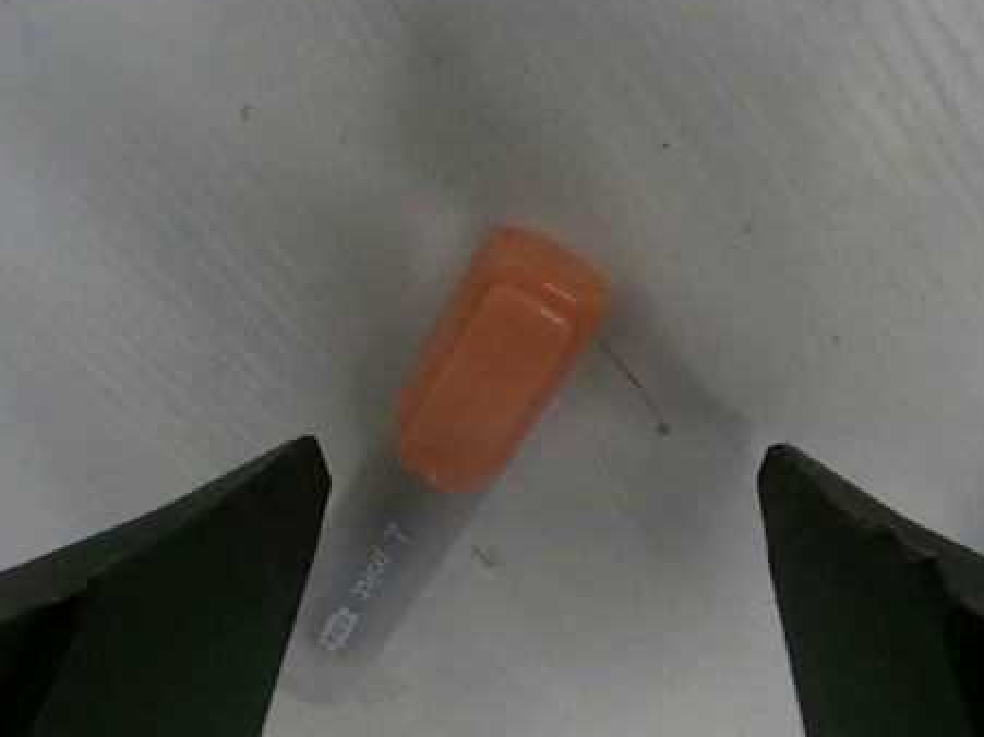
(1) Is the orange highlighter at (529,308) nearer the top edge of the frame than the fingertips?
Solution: yes
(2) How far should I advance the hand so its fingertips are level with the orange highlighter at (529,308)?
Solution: 0.009 m
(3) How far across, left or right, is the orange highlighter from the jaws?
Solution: left: 0.001 m
